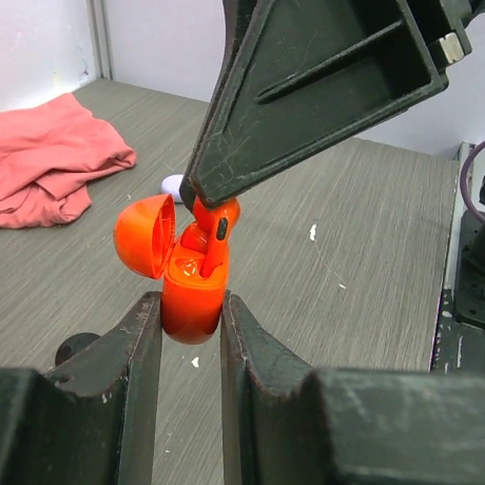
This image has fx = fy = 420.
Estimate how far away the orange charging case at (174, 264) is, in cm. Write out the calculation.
True size ≈ 3.5 cm
Endpoints: (118, 254), (228, 274)
Size in pixels = √((228 − 118)² + (274 − 254)²) = 112 px
Depth = focal length × true size / size in pixels = 420 × 3.5 / 112 = 13.1 cm
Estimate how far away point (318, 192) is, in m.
0.574
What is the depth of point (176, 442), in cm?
32.4
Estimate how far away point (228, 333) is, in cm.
10.6
